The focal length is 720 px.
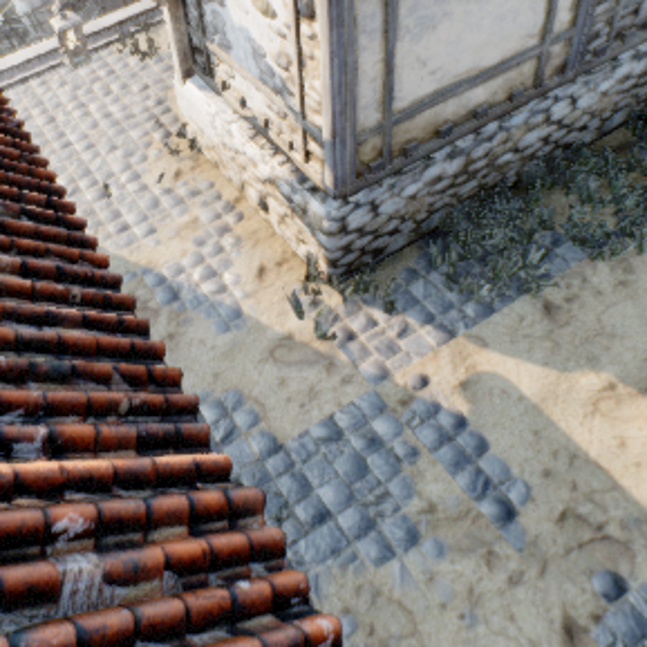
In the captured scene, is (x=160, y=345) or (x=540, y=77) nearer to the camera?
(x=160, y=345)

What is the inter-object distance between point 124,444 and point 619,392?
17.2 feet

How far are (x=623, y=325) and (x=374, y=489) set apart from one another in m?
2.87

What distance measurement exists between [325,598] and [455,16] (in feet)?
16.2

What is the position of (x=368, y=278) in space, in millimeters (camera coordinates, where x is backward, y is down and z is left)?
(-7708, -515, -403)

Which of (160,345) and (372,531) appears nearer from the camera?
(160,345)

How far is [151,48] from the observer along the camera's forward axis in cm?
1040

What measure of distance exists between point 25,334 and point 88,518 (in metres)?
0.95

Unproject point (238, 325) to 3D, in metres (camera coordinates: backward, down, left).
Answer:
(-7.53, -0.01, 0.92)

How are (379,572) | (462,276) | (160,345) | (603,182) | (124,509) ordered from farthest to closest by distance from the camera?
(603,182)
(462,276)
(379,572)
(160,345)
(124,509)

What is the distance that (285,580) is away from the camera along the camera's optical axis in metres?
3.05

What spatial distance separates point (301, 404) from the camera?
7026 millimetres

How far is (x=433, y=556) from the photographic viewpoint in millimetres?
6293

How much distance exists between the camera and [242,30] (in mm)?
6901

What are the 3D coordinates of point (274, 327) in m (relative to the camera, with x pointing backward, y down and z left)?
(-7.51, 0.00, 0.55)

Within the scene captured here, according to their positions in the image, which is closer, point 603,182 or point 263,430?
point 263,430

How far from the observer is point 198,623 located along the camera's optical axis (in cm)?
265

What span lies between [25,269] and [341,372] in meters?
4.10

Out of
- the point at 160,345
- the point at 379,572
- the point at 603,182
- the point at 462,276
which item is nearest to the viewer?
the point at 160,345

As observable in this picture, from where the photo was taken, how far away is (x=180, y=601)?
8.59ft

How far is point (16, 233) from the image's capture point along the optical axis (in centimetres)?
377

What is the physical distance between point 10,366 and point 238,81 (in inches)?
220

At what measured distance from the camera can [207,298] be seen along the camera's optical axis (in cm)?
773
